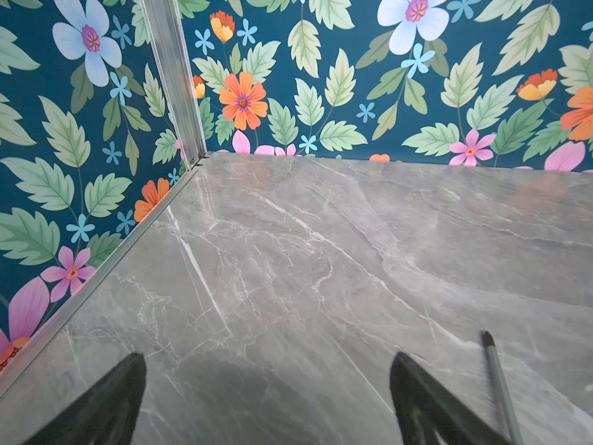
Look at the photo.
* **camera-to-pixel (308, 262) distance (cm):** 26.1
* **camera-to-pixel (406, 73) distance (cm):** 37.9
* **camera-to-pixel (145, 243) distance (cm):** 28.5
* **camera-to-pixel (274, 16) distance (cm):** 36.1
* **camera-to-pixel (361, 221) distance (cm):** 31.3
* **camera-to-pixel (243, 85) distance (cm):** 42.1
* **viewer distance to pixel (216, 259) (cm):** 26.2
